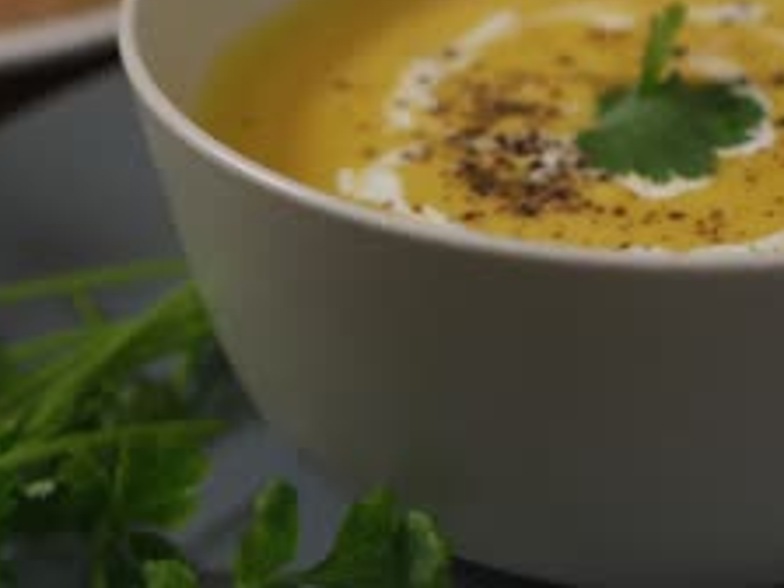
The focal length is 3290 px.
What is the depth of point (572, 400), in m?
0.42
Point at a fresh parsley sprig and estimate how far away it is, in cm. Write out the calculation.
Location: (666, 117)
Opposite edges: (586, 159), (733, 85)
Size in the image = sqrt((733 - 586)^2 + (159 - 85)^2) = 165 px
Actual size ≈ 2.4 cm
Depth = focal length * actual size / size in the image = 3290 * 2.4 / 165 = 47.9 cm
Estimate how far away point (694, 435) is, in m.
0.42
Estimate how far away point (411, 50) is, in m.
0.52
